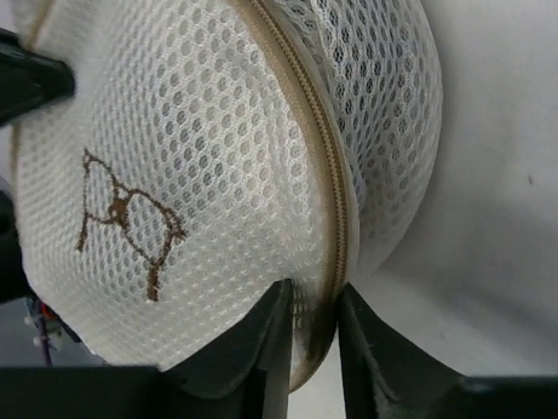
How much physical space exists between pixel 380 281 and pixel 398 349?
10.0 centimetres

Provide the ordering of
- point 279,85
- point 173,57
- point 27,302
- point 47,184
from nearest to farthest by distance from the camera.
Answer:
point 279,85 → point 173,57 → point 47,184 → point 27,302

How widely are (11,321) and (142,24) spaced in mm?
588

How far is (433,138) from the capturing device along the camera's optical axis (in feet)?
0.486

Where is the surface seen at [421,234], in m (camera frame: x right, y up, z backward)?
(0.052, -0.009, -0.168)

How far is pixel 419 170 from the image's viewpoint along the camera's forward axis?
150 mm

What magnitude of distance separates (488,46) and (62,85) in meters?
0.153

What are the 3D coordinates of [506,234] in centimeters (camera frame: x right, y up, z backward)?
(7.2, -0.8, -14.6)

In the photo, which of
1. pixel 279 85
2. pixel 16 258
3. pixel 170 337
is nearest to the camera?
pixel 279 85

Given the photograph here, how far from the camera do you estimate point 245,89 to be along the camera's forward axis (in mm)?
135

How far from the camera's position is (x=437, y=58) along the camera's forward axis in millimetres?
146

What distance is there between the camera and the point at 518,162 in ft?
0.453

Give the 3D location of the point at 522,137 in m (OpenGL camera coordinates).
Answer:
(0.072, 0.021, -0.136)

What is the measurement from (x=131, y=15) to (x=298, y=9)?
0.060 metres

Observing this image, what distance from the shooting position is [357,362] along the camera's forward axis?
3.27 inches

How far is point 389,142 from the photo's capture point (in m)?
0.144

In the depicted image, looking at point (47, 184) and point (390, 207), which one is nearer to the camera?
point (390, 207)

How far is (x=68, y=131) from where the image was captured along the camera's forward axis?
0.649 feet

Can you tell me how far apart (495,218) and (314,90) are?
0.239 ft

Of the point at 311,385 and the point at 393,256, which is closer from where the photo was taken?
the point at 393,256

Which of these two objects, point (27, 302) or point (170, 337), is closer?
point (170, 337)

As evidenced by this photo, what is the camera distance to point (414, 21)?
140 mm
